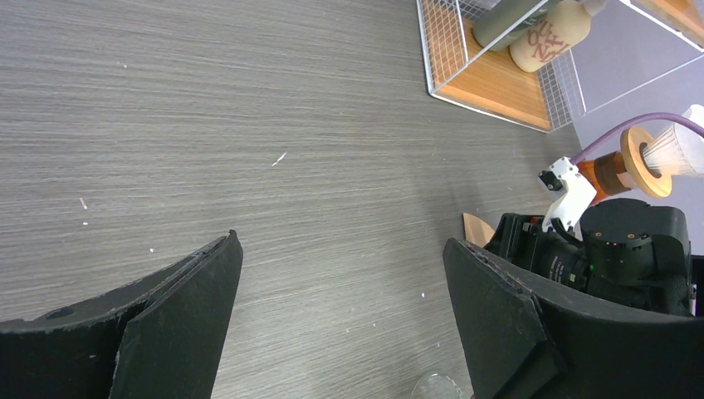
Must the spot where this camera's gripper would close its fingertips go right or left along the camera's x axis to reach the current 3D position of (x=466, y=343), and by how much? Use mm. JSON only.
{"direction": "right", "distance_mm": 42}

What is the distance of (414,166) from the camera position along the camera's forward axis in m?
0.505

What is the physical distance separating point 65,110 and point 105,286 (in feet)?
0.533

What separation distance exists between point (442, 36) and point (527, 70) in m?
0.213

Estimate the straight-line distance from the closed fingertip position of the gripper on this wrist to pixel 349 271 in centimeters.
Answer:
26.6

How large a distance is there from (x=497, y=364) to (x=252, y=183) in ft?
1.070

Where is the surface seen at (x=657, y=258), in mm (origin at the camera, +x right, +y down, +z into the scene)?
(250, 47, 289)

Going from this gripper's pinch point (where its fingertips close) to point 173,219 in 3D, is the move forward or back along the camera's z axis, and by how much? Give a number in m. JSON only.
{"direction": "forward", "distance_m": 0.186}

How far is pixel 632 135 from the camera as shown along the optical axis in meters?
0.553

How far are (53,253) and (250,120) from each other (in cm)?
21.7

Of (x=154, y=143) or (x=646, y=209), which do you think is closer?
(x=646, y=209)

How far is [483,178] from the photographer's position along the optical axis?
57.0 centimetres

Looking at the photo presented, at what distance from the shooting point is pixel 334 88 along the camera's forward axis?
1.560 feet

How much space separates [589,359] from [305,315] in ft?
1.095

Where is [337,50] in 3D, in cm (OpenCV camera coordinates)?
(-2.0, -20.9, 49.8)

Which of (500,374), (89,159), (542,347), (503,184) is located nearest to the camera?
(542,347)

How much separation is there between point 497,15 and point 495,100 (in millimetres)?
142

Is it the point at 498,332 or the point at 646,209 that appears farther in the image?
the point at 646,209

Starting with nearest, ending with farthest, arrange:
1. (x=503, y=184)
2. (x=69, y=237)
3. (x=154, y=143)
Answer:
(x=69, y=237) < (x=154, y=143) < (x=503, y=184)

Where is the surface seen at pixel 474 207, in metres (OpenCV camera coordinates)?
(0.185, 0.011, 0.541)

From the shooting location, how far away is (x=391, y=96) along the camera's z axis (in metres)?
0.523

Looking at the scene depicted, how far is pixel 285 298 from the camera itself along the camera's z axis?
364 mm

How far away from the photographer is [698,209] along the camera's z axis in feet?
2.121

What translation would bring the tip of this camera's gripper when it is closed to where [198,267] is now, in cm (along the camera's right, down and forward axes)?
(-4.2, 0.1, -4.4)

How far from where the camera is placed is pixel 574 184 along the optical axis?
0.384 metres

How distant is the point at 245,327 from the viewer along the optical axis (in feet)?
1.110
